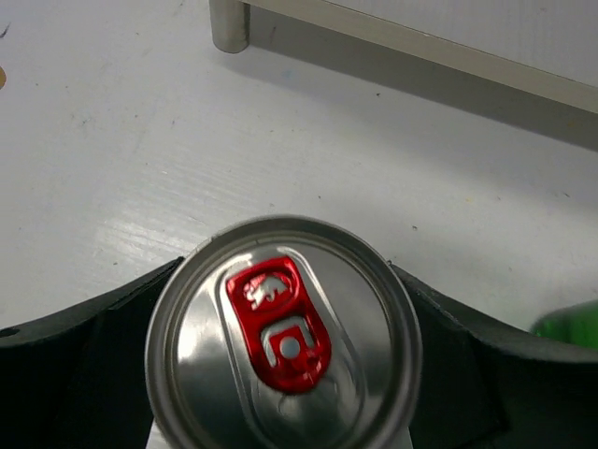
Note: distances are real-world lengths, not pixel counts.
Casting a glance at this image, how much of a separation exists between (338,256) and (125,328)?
64 mm

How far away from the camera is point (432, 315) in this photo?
0.309 ft

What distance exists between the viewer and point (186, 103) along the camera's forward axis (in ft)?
0.741

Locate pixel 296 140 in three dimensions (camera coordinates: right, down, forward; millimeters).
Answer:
(-1, -54, 230)

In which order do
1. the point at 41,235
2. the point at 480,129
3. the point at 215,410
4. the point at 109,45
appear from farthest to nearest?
the point at 480,129
the point at 109,45
the point at 41,235
the point at 215,410

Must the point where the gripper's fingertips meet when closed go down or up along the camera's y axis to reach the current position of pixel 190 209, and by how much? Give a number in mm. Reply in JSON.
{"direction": "up", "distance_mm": 28}

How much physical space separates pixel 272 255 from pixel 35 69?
0.233 meters

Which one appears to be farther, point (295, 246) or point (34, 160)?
point (34, 160)

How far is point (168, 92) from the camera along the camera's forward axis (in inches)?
8.90

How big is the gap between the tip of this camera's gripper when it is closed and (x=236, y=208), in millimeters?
75

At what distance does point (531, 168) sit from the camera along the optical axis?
0.249 metres

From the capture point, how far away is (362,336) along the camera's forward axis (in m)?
0.071

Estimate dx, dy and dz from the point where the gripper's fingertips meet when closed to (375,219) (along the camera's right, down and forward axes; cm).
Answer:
(5.3, -2.2, 7.3)

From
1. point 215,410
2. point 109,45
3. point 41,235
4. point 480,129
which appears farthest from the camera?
point 480,129

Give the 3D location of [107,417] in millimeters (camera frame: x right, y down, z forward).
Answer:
(-47, 48, 91)

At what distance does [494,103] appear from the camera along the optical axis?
0.260m

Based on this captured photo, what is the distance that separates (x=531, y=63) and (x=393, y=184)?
0.312 ft

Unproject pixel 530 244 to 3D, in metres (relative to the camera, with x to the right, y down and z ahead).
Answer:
(0.150, 0.011, 0.233)

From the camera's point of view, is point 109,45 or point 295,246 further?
point 109,45

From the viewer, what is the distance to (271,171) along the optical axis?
0.221 m

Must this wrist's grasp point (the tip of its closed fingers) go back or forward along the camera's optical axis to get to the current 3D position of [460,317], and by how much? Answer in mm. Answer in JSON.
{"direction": "back", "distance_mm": 60}

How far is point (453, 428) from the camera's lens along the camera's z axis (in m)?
0.081

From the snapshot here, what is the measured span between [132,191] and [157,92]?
6.7 centimetres

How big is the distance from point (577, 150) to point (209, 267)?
295 mm

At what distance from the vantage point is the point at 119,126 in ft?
0.707

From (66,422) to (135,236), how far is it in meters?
0.136

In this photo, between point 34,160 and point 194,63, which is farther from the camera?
point 194,63
